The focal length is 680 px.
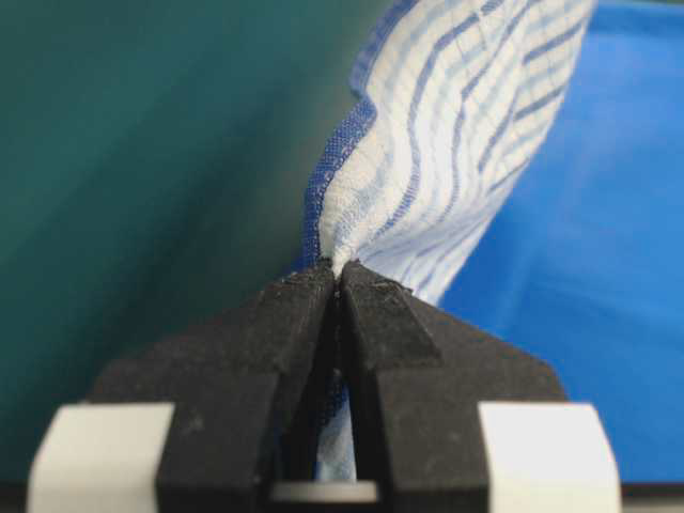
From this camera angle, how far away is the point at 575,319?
382 mm

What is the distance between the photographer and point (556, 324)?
384 mm

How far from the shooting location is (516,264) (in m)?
0.410

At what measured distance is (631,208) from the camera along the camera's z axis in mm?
405

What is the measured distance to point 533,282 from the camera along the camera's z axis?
0.401 meters

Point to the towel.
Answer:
[449,127]

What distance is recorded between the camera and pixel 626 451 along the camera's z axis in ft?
1.121

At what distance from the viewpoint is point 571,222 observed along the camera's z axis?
413 mm

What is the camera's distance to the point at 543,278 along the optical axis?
0.400m
